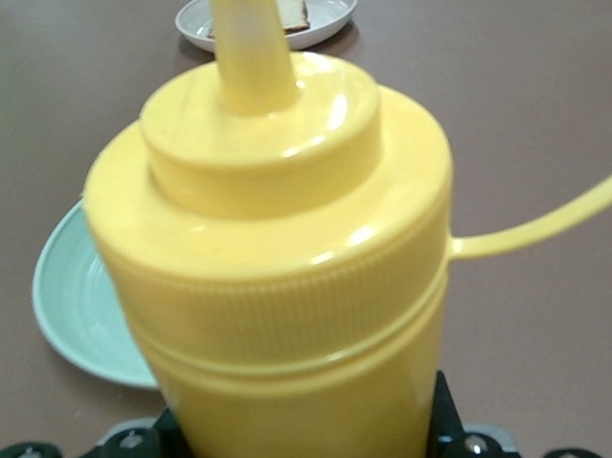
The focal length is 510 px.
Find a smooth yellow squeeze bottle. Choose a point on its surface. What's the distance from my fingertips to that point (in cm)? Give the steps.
Where the fingertips would meet: pixel (322, 395), depth ≈ 16.4 cm
Smooth yellow squeeze bottle: pixel (268, 207), depth ≈ 7.1 cm
Ahead = object depth − fingertip depth = 7.1 − 16.4 = -9.3 cm
Right of the fingertips ≈ -0.1 cm
Down from the fingertips ≈ -6.0 cm
Total distance = √(ahead² + right² + down²) = √((-9.3)² + (-0.1)² + (-6.0)²) = 11.1 cm
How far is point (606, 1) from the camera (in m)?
0.575
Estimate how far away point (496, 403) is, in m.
0.222
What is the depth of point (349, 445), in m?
0.094
